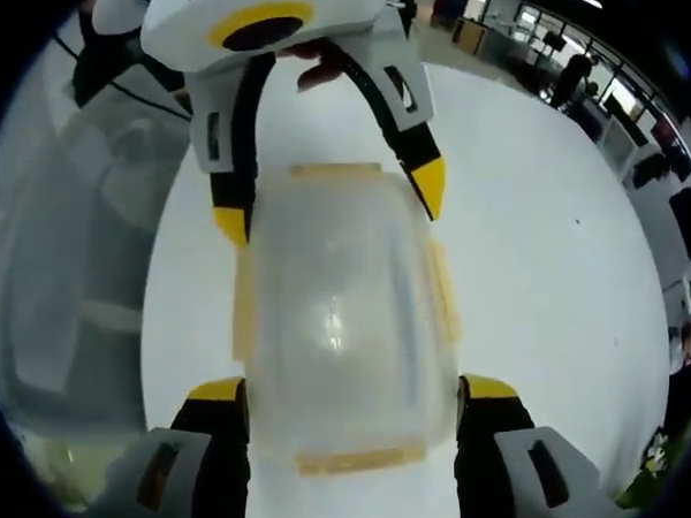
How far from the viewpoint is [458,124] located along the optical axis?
319mm

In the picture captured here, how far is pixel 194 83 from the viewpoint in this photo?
0.249ft

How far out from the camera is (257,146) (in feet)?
0.873

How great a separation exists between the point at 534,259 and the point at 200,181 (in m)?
0.404

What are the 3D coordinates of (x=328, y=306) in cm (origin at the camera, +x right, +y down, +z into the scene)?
(-0.9, 2.7, 13.6)

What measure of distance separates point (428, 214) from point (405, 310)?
61 millimetres

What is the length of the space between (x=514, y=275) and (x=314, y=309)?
0.211 metres

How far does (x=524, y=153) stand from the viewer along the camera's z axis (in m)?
0.315

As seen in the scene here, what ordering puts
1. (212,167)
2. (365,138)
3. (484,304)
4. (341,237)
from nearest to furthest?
1. (212,167)
2. (341,237)
3. (484,304)
4. (365,138)

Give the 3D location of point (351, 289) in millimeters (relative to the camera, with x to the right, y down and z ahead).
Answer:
(4, 18, 140)

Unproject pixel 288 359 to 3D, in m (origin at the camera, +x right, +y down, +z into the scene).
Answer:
(-0.032, 0.056, 0.125)

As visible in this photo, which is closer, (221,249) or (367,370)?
(367,370)

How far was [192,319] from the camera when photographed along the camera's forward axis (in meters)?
0.179

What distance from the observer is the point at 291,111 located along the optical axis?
0.991 feet

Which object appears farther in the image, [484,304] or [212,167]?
[484,304]

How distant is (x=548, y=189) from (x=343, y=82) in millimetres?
397

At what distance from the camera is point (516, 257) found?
22.3 centimetres

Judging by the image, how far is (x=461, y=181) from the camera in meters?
0.261

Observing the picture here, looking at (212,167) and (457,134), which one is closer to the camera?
(212,167)

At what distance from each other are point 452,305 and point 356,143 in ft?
0.699

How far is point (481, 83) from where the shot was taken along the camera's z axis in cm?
44.3

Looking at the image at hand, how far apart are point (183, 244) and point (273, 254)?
0.437 ft

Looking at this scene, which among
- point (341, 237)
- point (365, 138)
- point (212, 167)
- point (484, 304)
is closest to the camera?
point (212, 167)
